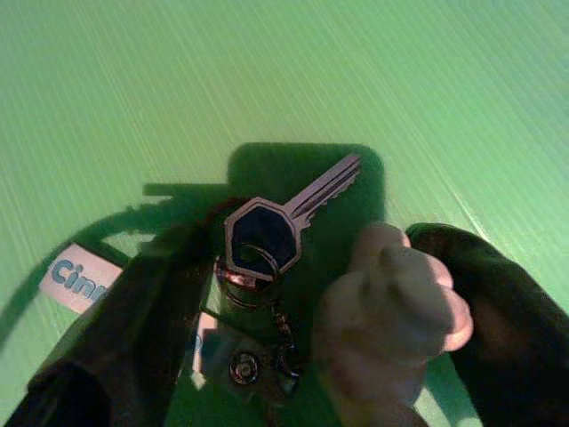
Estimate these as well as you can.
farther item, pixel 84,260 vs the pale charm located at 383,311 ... Pixel 84,260.
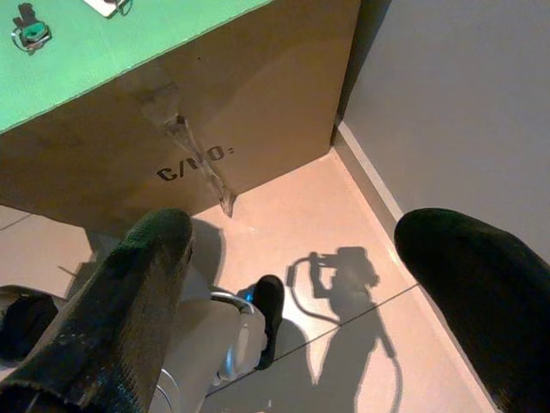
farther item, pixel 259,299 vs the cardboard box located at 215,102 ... Pixel 259,299.
